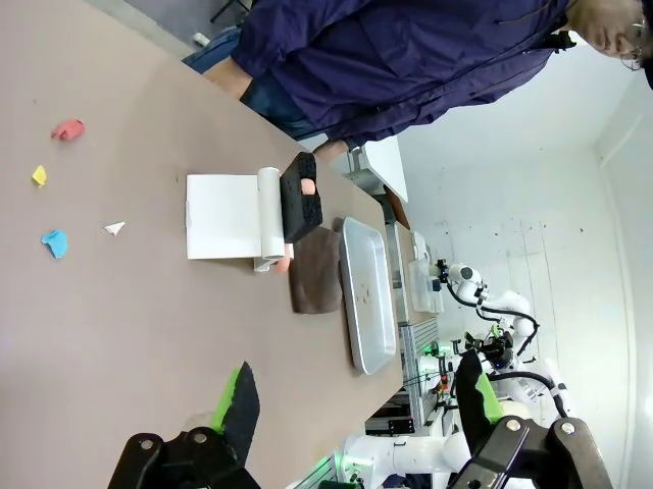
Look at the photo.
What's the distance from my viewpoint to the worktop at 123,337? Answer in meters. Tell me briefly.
The worktop at 123,337 is at a depth of 0.30 m.

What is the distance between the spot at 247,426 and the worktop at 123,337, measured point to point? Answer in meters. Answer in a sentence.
The direct distance between the spot at 247,426 and the worktop at 123,337 works out to 0.25 m.

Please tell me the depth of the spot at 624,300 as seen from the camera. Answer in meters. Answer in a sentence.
The spot at 624,300 has a depth from the camera of 2.73 m.

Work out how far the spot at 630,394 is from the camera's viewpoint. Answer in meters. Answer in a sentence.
The distance from the camera to the spot at 630,394 comes out to 2.54 m.

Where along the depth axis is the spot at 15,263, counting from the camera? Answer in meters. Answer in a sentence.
The camera sees the spot at 15,263 at a depth of 0.21 m.

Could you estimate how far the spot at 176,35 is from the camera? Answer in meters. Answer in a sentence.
From where the picture was taken, the spot at 176,35 is about 1.51 m away.

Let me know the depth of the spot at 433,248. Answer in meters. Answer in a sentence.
The estimated depth of the spot at 433,248 from the camera is 3.74 m.

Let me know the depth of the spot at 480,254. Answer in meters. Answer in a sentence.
Judging by eye, the spot at 480,254 is 3.52 m from the camera.

